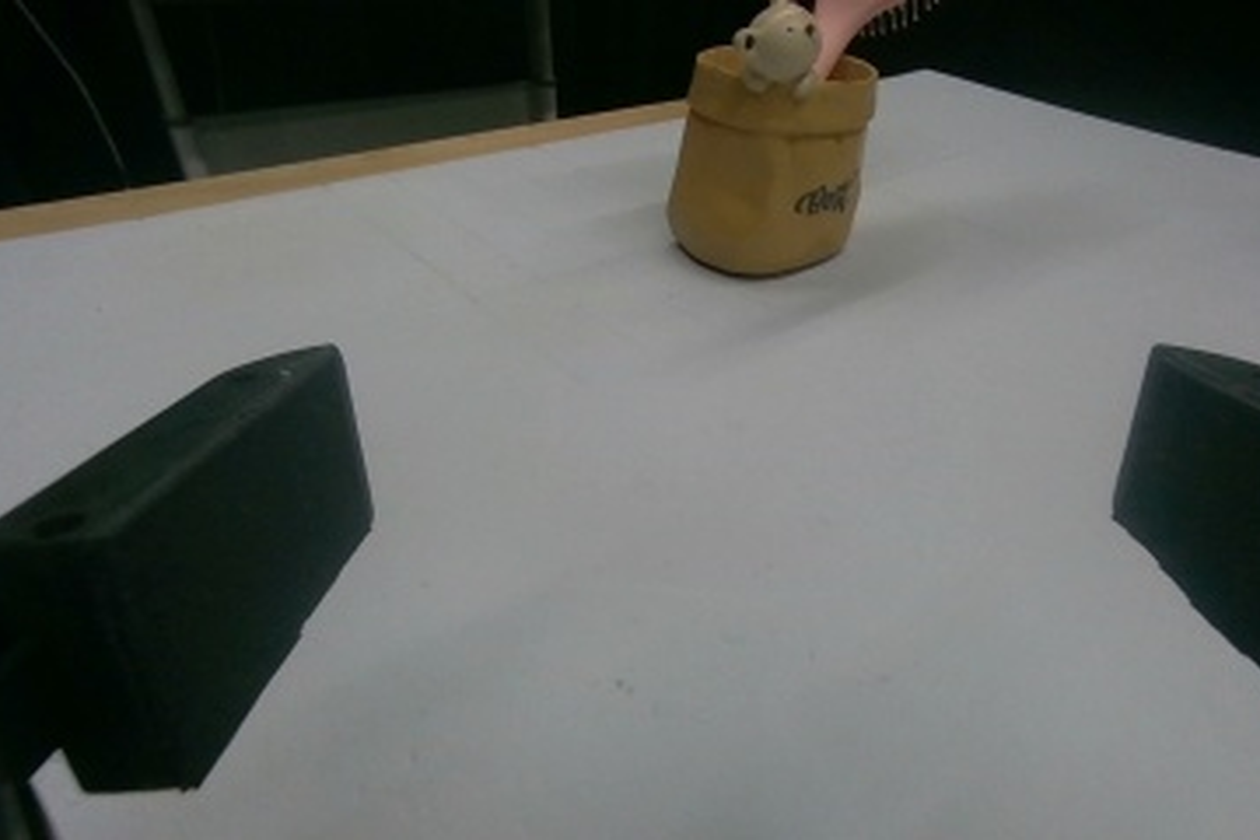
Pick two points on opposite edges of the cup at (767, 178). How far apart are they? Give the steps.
Real size ≈ 7.2 cm
Endpoints: (751, 274), (783, 88)
Size in pixels = √((783 − 751)² + (274 − 88)²) = 189 px
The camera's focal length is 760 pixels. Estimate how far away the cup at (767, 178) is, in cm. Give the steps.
Depth = focal length × real size ÷ size in pixels = 760 × 7.2 ÷ 189 = 29.0 cm
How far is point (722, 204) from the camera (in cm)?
30.7
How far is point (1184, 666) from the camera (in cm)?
17.6
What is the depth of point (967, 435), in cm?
24.3
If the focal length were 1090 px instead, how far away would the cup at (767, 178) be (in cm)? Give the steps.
Depth = focal length × real size ÷ size in pixels = 1090 × 7.2 ÷ 189 = 41.5 cm
